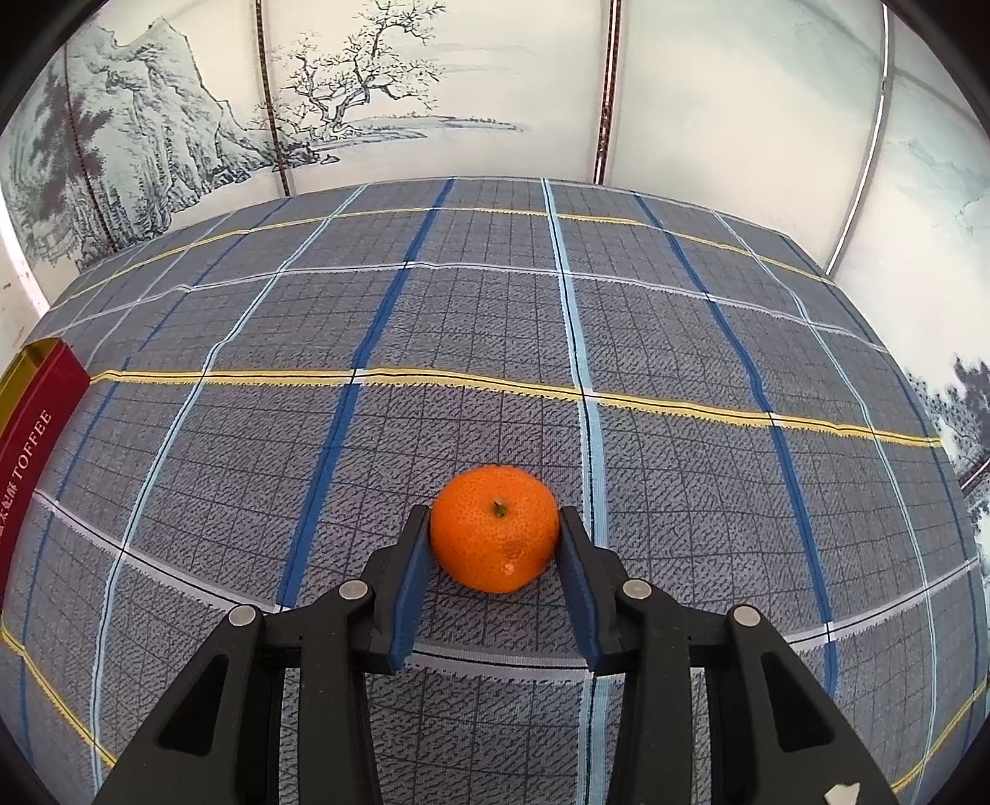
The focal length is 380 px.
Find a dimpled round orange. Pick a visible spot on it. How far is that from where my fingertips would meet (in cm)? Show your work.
Where the fingertips would meet: pixel (495, 525), depth ≈ 12.9 cm
Dimpled round orange: pixel (493, 521), depth ≈ 9.8 cm
Ahead = object depth - fingertip depth = 9.8 - 12.9 = -3.1 cm
Right of the fingertips ≈ -0.1 cm
Down from the fingertips ≈ -1.0 cm
Distance = sqrt(ahead^2 + right^2 + down^2) = sqrt((-3.1)^2 + (-0.1)^2 + (-1.0)^2) = 3.3 cm
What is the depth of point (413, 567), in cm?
8.4
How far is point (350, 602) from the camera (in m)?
0.070
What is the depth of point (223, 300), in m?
0.224
